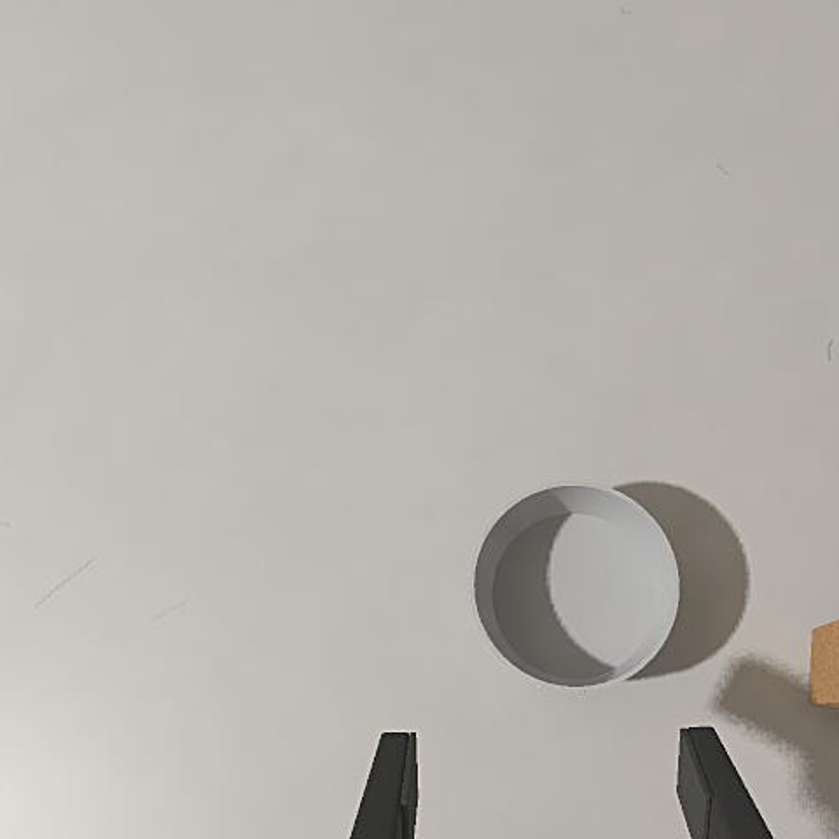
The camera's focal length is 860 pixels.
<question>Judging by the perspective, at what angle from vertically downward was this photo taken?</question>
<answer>21°</answer>
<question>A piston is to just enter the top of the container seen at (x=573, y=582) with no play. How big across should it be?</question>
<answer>46 mm</answer>
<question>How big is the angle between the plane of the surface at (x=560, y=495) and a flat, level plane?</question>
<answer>84°</answer>
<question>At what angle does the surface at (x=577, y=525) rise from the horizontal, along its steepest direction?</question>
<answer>0°</answer>
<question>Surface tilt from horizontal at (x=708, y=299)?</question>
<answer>0°</answer>
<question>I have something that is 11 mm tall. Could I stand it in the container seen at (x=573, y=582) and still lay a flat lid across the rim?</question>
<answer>Yes</answer>
